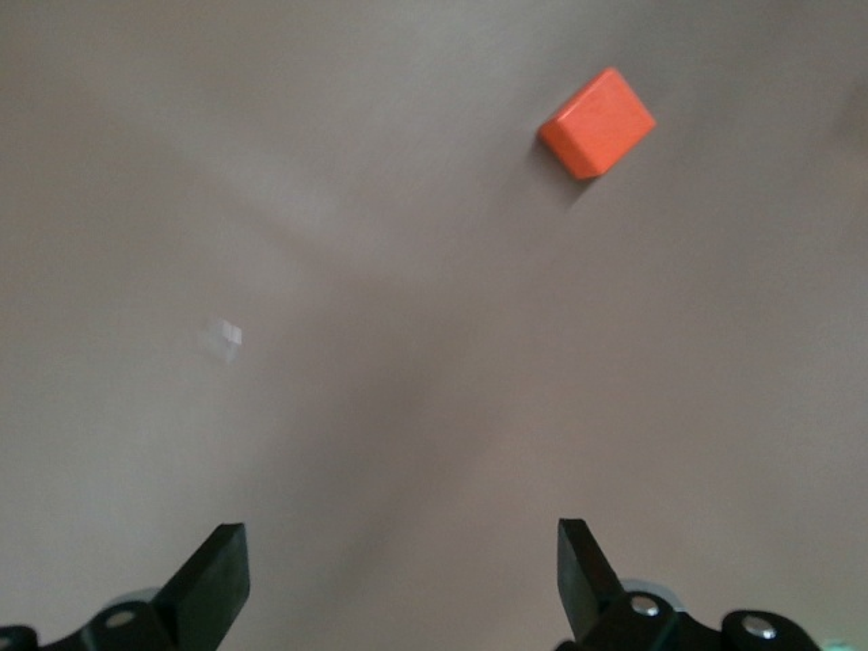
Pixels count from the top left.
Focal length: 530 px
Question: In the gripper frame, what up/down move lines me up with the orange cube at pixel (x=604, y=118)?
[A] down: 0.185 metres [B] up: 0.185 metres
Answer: [B]

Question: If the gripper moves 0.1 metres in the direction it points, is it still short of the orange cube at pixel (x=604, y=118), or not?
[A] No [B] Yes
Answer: [B]

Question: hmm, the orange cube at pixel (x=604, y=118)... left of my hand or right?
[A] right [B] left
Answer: [A]

